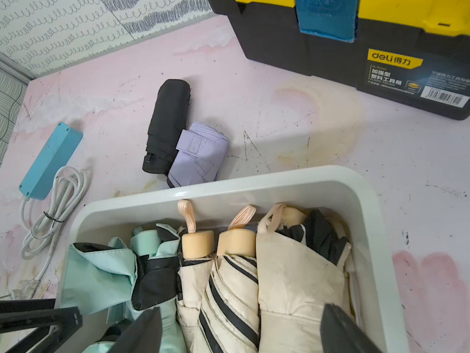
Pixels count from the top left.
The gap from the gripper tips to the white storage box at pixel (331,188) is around 5.0 in.
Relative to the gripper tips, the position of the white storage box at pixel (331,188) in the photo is higher.
